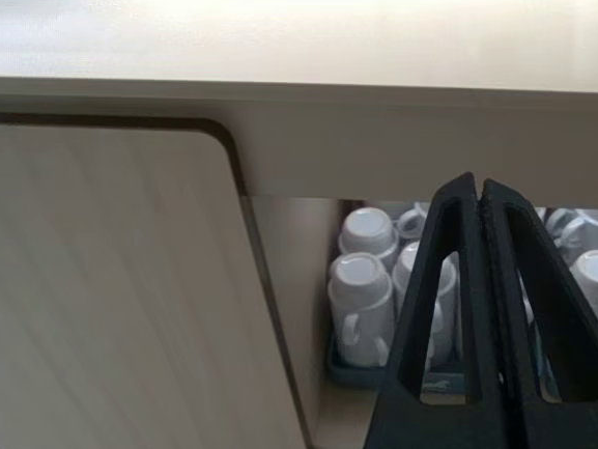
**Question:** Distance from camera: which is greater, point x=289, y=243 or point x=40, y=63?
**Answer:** point x=289, y=243

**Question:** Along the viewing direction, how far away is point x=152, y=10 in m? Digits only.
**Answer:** 0.547

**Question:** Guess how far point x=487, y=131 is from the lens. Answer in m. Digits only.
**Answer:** 0.434

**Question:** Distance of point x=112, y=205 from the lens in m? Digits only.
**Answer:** 0.548

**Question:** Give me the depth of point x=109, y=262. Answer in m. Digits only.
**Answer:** 0.599

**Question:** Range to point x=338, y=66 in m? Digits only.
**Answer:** 0.452

